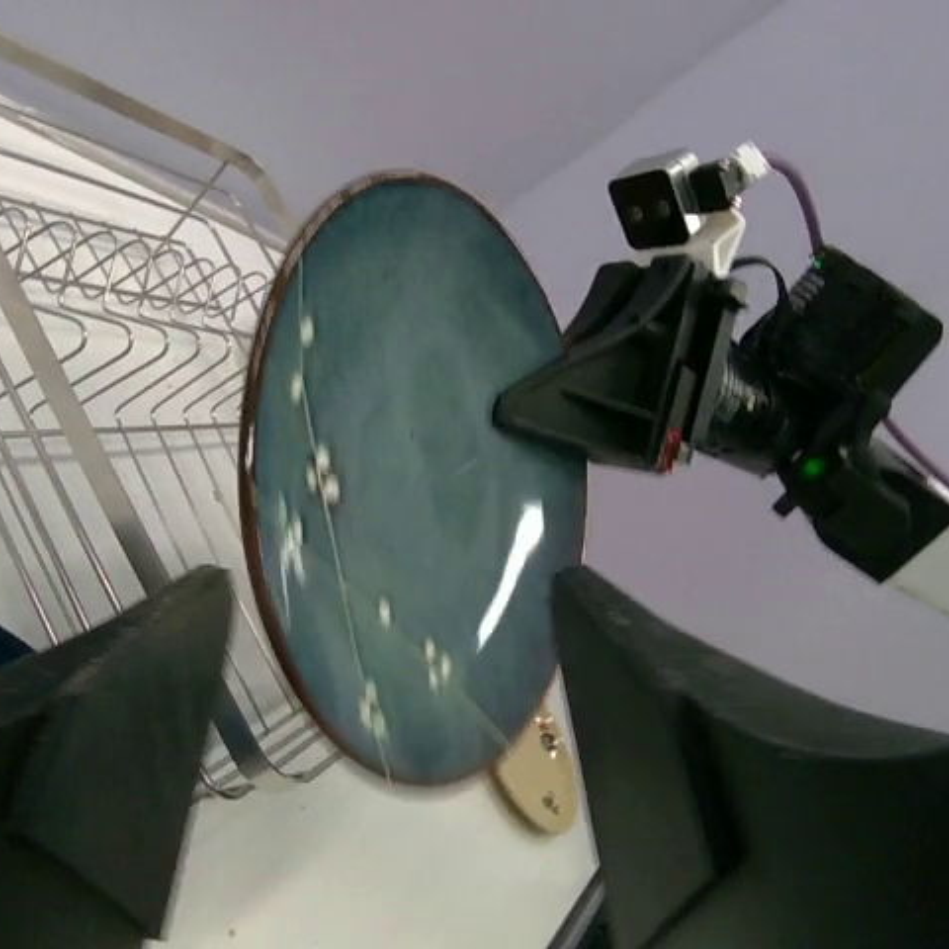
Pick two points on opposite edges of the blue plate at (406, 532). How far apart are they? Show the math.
True span ≈ 20.1 cm
Edge pixels: (413, 174), (413, 783)
Span in the image = 783 - 174 = 609 px
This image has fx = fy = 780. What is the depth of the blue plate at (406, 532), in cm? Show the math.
Distance from the camera = focal length × true span / span in the image = 780 × 20.1 / 609 = 25.7 cm
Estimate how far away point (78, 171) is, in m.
0.599
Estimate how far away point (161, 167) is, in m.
0.717
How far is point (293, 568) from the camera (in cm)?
21.7
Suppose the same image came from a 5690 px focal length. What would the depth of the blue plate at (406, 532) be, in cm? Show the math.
Distance from the camera = focal length × true span / span in the image = 5690 × 20.1 / 609 = 187.8 cm
